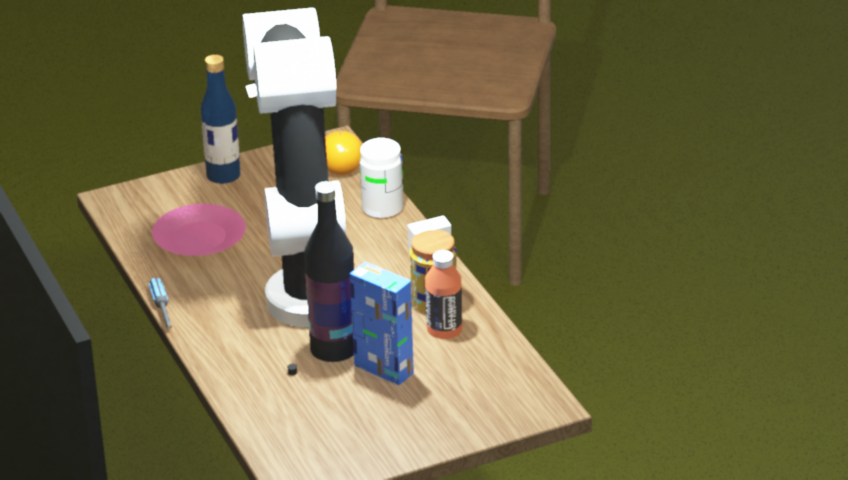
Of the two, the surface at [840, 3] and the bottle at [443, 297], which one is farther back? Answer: the surface at [840, 3]
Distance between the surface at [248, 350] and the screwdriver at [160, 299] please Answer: 19 cm
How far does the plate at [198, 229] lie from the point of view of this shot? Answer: 428 cm
